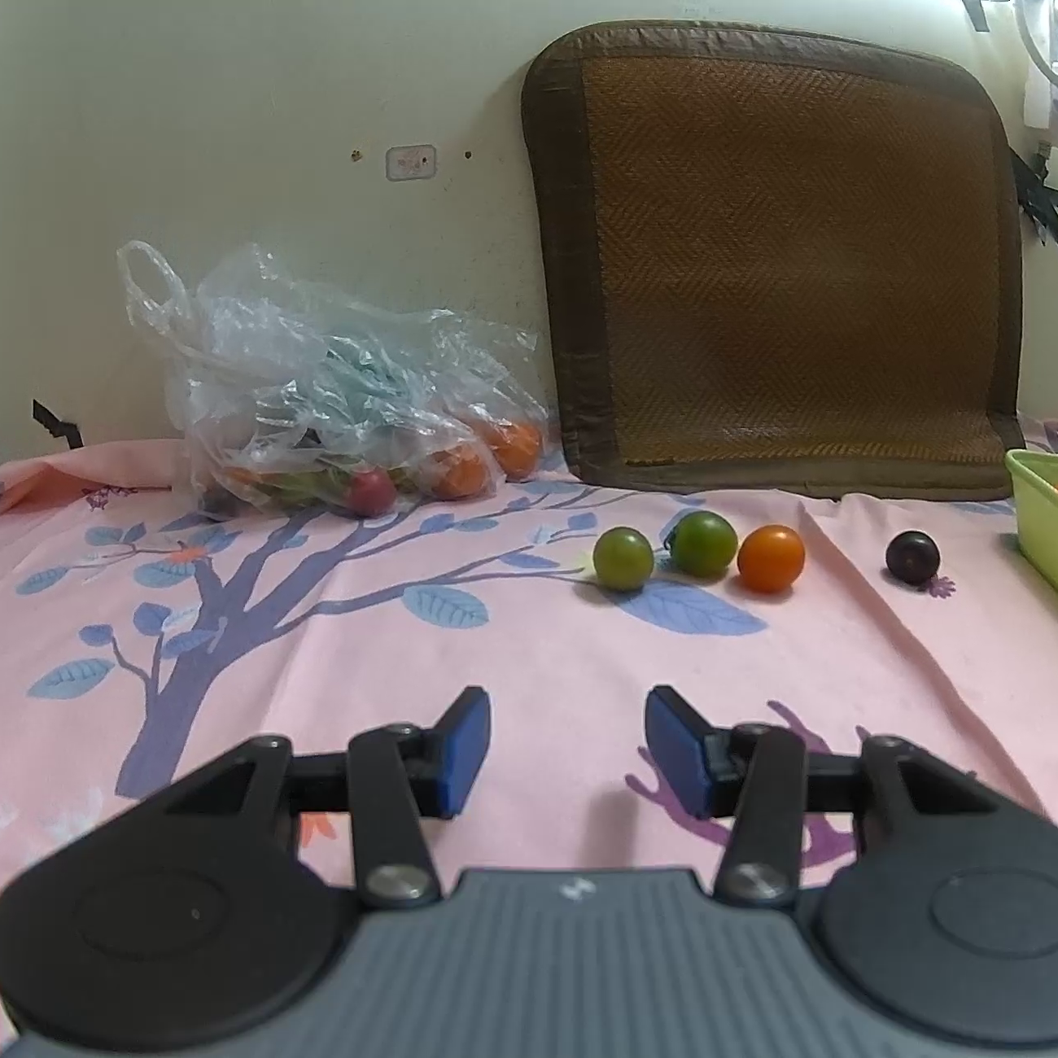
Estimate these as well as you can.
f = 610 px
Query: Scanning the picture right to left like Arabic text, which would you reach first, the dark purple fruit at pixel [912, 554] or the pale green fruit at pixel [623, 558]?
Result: The dark purple fruit
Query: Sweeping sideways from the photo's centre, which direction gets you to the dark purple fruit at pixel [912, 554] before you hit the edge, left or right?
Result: Right
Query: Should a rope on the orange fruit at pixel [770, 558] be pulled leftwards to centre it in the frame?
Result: Yes
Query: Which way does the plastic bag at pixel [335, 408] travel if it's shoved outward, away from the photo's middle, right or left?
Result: Left
